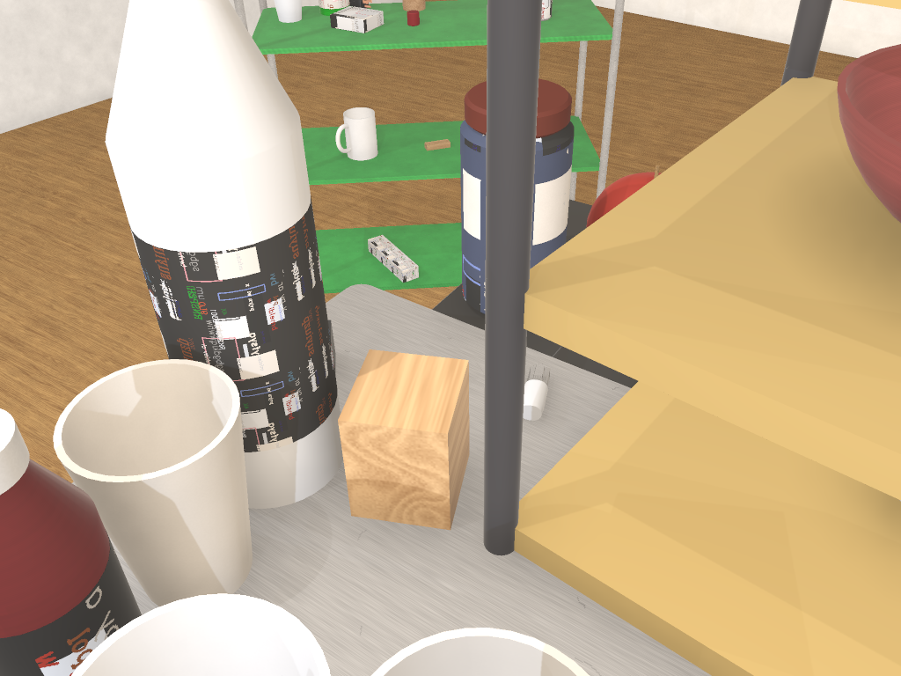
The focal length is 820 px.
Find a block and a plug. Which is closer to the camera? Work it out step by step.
Block: at (406, 438), depth ~ 36.5 cm
Plug: at (536, 392), depth ~ 45.9 cm
Depths: 36.5 < 45.9
Answer: block
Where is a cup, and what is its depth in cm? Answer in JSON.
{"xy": [178, 504], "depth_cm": 31.3}
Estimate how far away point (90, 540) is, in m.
0.265
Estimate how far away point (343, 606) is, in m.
0.364
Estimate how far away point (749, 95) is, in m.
2.987
